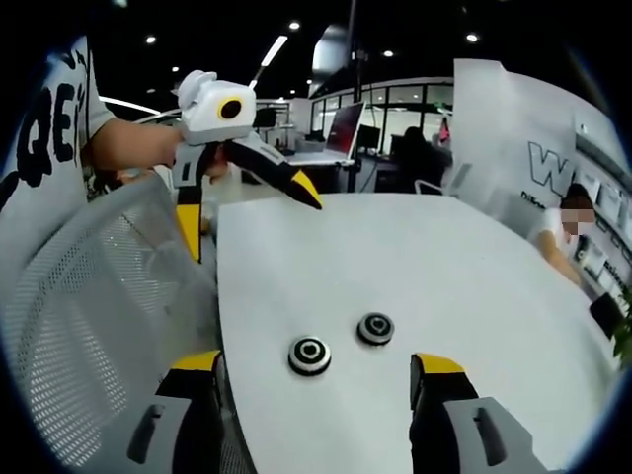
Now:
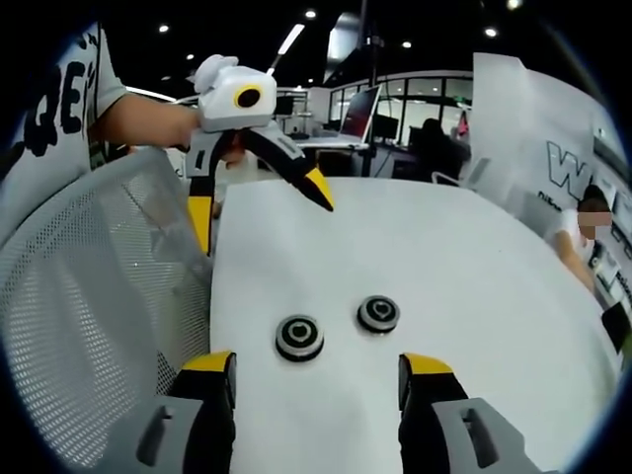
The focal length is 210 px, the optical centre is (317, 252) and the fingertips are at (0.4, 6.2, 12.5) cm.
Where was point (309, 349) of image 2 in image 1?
[318, 365]
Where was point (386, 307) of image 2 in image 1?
[382, 322]
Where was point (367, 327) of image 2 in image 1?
[367, 341]
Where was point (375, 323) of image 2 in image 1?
[373, 337]
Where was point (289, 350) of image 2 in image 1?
[302, 366]
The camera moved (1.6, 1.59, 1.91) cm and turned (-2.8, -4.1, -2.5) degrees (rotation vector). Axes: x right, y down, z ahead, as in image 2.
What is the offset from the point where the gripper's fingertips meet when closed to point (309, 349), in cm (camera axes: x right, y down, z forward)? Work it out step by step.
Match in image 1: (318, 365)
Lens distortion: small
With the camera's turn undone = (318, 365) rotated by (2.8, 4.1, 2.5) degrees = (328, 353)
Parallax in x = 328 - 309 = 19 px
Pixels from centre = 328 - 317 = 11 px
Depth = (focal length * move right - pixels from centre * move ahead) / parallax = (210 * 1.6 - 11 * 1.91) / 19 = (336 - 21.01) / 19 = 314.99 / 19 = 16.6 cm
Right of the camera ~ -0.7 cm
Down from the camera ~ 8.3 cm
From the fingertips = (right, down, depth) - fingertips = (-0.7, 8.3, 16.6) - (0.4, 6.2, 12.5) = (-1.1, 2.1, 4.1) cm
Is that point where the fingertips would close? no
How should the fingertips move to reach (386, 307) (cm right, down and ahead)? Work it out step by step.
Match in image 1: (382, 322)
Lens distortion: small
With the camera's turn undone = (382, 322) rotated by (2.8, 4.1, 2.5) degrees = (395, 315)
Parallax in x = 395 - 386 = 9 px, too small to triangulate
Depth ~ 20.1 cm
Right of the camera ~ 7.1 cm
Down from the camera ~ 5.6 cm
From the fingertips = (right, down, depth) - fingertips = (7.1, 5.6, 20.1) - (0.4, 6.2, 12.5) = (6.7, -0.6, 7.6) cm
Is that point where the fingertips would close? no
